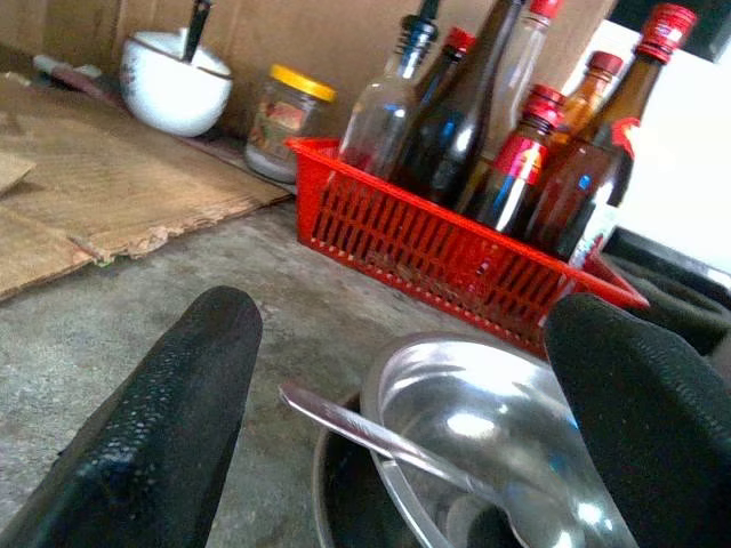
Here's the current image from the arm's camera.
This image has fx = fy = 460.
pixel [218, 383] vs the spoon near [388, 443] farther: the spoon near [388, 443]
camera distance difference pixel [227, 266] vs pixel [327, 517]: 18.6 cm
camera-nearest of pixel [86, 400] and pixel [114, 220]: pixel [86, 400]
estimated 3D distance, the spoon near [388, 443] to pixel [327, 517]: 3.0 cm
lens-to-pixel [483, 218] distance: 39.8 cm
